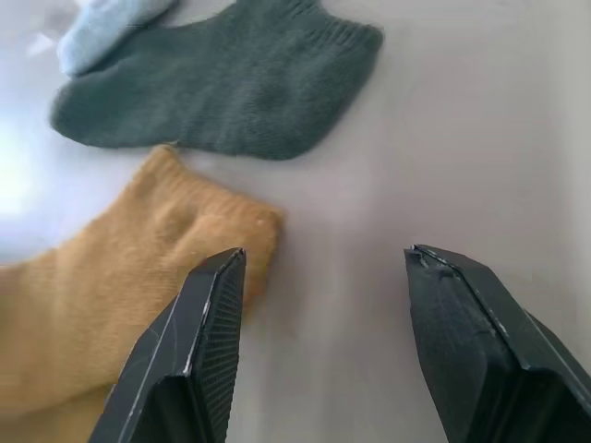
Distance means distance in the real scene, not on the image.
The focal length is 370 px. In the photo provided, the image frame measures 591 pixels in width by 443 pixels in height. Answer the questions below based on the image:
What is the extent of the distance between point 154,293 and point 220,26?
12.8 cm

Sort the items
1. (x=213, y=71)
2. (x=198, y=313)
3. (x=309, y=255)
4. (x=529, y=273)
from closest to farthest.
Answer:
(x=198, y=313), (x=529, y=273), (x=309, y=255), (x=213, y=71)

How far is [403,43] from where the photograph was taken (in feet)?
0.437

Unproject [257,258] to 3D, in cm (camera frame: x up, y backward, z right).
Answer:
(-1.2, -11.6, -1.1)

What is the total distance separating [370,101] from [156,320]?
102mm

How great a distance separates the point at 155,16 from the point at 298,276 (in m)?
0.184

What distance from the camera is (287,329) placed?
11.3 centimetres

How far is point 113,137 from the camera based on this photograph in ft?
0.607

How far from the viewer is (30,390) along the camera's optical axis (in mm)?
124

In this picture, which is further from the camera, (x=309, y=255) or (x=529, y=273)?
(x=309, y=255)

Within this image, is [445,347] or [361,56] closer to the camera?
[445,347]

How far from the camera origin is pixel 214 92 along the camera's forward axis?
15.1 centimetres

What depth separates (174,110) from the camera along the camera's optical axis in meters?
0.161

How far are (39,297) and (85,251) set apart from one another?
2.6cm

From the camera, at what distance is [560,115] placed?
10.7cm

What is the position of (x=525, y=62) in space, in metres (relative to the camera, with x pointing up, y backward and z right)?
(0.051, -0.116, 0.076)

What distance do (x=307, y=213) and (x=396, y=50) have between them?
6.9 cm

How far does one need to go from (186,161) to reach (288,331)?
0.084m

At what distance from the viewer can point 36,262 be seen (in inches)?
6.11

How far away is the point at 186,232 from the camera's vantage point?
0.125m

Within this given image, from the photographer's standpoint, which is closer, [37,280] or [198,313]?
[198,313]

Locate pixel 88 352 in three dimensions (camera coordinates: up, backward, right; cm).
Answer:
(-4.3, -11.8, -6.6)

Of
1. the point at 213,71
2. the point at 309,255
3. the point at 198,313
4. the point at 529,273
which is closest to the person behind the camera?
the point at 198,313
